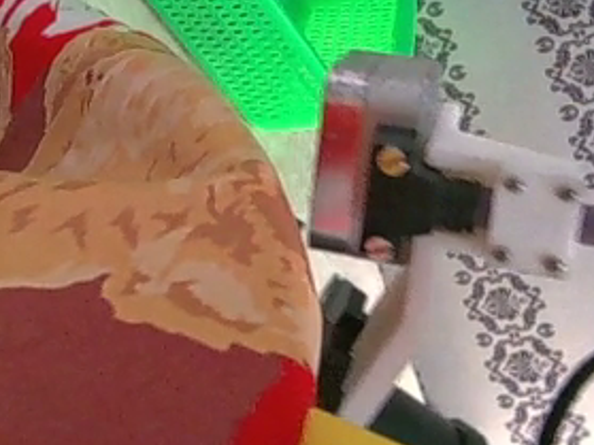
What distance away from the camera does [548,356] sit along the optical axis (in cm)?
78.3

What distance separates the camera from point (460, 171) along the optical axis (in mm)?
164

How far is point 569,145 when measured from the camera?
0.725 meters

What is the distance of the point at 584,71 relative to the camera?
0.702 metres

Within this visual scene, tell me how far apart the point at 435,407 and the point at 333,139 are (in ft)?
2.346

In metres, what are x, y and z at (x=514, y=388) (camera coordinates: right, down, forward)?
(0.193, 0.147, 0.805)

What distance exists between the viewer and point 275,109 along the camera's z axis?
58.0 cm

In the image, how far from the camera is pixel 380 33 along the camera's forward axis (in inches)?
26.47

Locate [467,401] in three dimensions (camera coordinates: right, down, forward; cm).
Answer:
(15.5, 16.3, 82.8)

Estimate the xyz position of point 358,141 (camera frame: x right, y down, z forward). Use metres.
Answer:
(0.012, -0.016, 0.166)

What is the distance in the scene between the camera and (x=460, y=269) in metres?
0.797

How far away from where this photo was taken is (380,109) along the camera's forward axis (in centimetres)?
16.3

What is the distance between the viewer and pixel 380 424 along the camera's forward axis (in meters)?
0.202
